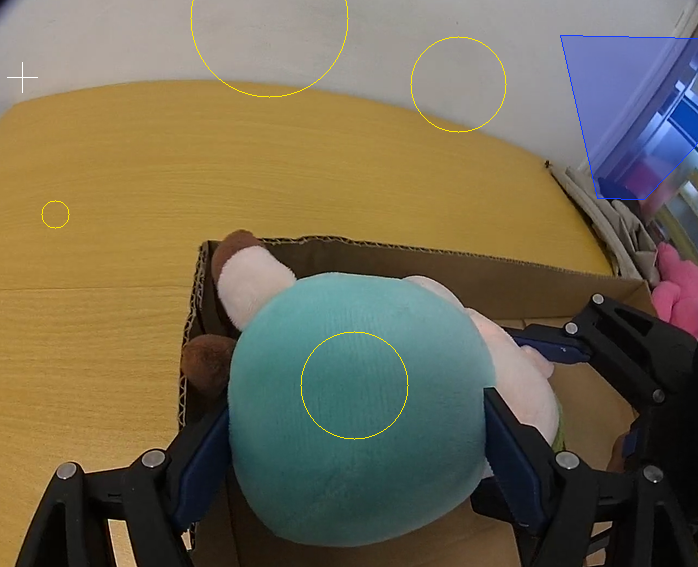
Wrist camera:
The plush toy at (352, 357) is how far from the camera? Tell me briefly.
Approximately 8.3 centimeters.
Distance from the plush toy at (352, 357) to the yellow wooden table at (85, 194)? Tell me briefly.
Roughly 28.0 centimeters.
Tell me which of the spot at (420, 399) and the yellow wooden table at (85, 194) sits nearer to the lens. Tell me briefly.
The spot at (420, 399) is closer to the camera.
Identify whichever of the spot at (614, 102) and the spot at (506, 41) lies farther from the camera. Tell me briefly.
The spot at (614, 102) is deeper.
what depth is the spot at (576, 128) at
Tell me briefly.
It's 62.2 centimeters away.
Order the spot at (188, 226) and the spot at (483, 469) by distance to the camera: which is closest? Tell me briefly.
I'd say the spot at (483, 469).
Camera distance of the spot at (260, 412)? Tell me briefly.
Estimated at 8.2 centimeters.
